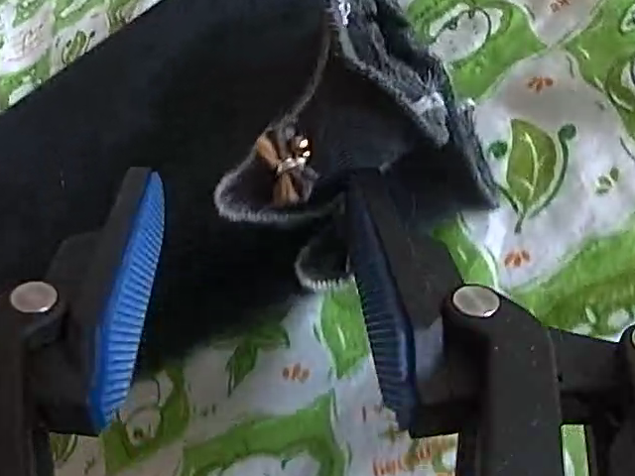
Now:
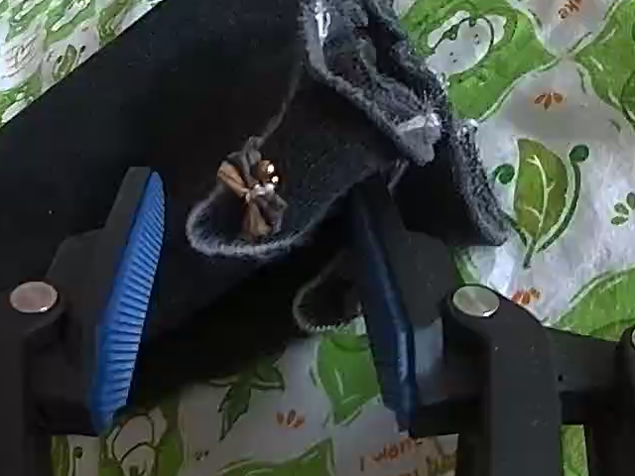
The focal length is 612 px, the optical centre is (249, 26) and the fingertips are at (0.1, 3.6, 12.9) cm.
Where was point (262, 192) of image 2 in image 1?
[294, 165]
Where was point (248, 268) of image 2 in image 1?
[264, 238]
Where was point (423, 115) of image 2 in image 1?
[429, 95]
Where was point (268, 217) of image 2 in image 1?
[299, 187]
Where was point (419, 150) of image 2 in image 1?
[434, 129]
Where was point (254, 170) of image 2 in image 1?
[288, 144]
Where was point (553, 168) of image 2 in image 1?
[542, 144]
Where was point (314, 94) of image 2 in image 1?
[337, 76]
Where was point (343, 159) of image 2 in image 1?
[366, 136]
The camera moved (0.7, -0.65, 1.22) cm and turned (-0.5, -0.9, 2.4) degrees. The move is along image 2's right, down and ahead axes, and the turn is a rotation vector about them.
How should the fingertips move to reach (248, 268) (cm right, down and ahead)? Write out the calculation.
Match in image 1: (264, 238)
Lens distortion: too large to triangulate
Depth ≈ 12.6 cm
Right of the camera ≈ 0.0 cm
Down from the camera ≈ 5.3 cm
From the fingertips = (right, down, depth) - fingertips = (0.0, 5.3, 12.6) - (0.1, 3.6, 12.9) = (-0.1, 1.7, -0.3) cm
Between the fingers? maybe
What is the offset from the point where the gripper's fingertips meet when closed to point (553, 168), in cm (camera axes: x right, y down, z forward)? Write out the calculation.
Match in image 1: (542, 144)
Lens distortion: too large to triangulate
Depth ≈ 11.5 cm
Right of the camera ≈ 6.4 cm
Down from the camera ≈ 3.0 cm
From the fingertips = (right, down, depth) - fingertips = (6.4, 3.0, 11.5) - (0.1, 3.6, 12.9) = (6.3, -0.6, -1.4) cm
Between the fingers? no
